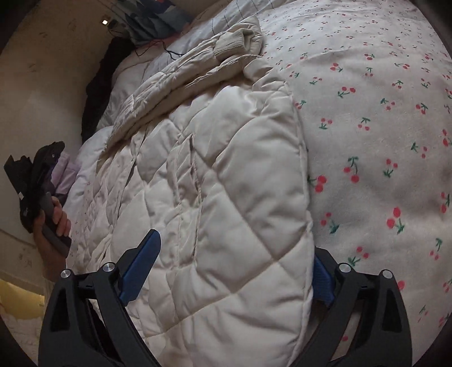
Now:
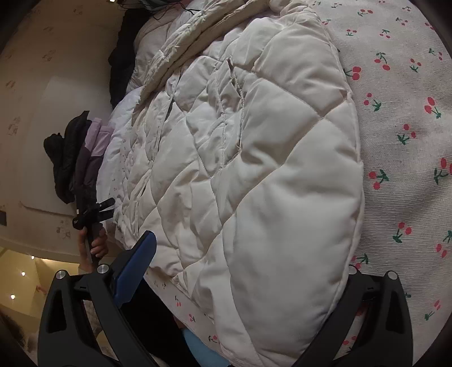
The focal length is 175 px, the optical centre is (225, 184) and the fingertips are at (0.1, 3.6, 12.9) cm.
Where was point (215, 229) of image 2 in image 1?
[172, 320]
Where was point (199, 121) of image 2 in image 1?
[156, 204]
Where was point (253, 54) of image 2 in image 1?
[215, 147]
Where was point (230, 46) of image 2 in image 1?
[195, 118]
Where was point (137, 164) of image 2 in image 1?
[98, 225]
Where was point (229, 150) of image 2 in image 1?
[184, 255]
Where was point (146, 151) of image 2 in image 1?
[106, 213]
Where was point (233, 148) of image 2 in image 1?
[188, 256]
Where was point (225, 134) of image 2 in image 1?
[180, 231]
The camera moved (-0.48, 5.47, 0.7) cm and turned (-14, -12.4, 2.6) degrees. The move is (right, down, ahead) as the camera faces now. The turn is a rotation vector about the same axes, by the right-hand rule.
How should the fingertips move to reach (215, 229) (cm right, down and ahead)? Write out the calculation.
In image 1: (172, 320)
Lens distortion: too large to triangulate
Estimated depth ≈ 14.2 cm
Right of the camera = (x − centre x) × depth ÷ focal length = (215 − 225) × 14.2 ÷ 175 = -0.8 cm
Down from the camera = (y − centre y) × depth ÷ focal length = (229 − 184) × 14.2 ÷ 175 = 3.7 cm
From the fingertips = (right, down, depth) − fingertips = (-0.8, 3.7, 14.2) − (0.1, 3.6, 12.9) = (-0.9, 0.1, 1.3) cm
Between the fingers? maybe
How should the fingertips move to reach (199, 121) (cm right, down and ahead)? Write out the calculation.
In image 1: (156, 204)
Lens distortion: too large to triangulate
Estimated depth ≈ 20.6 cm
Right of the camera ≈ -3.2 cm
Down from the camera ≈ -7.9 cm
From the fingertips = (right, down, depth) − fingertips = (-3.2, -7.9, 20.6) − (0.1, 3.6, 12.9) = (-3.3, -11.5, 7.7) cm
Between the fingers? no
